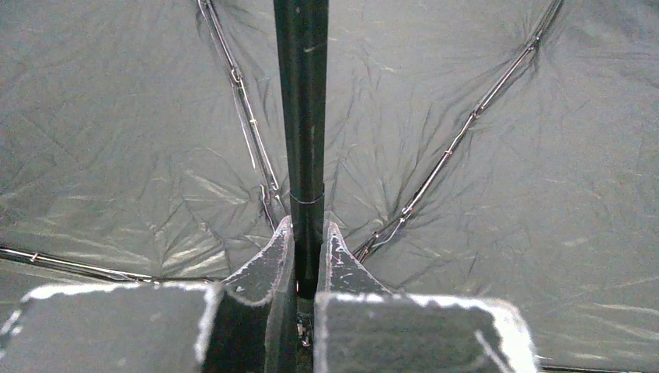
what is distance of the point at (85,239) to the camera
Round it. 29 cm.
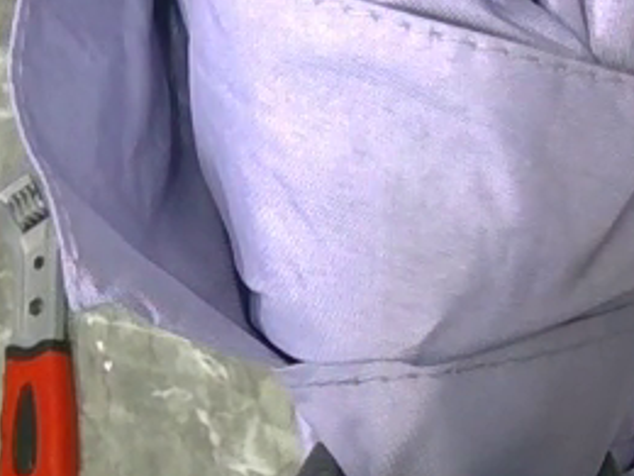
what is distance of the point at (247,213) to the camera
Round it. 11 cm.
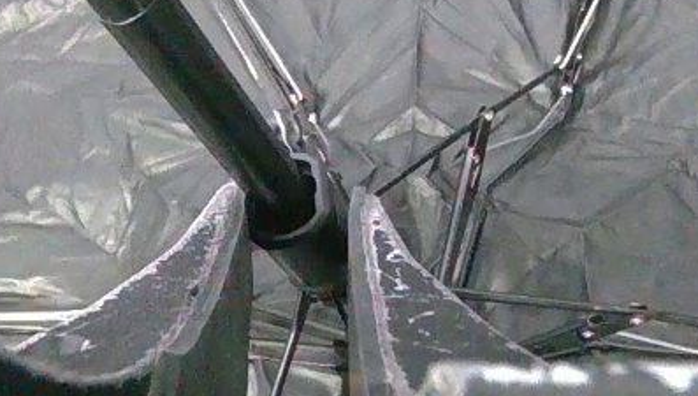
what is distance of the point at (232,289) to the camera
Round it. 10 cm.
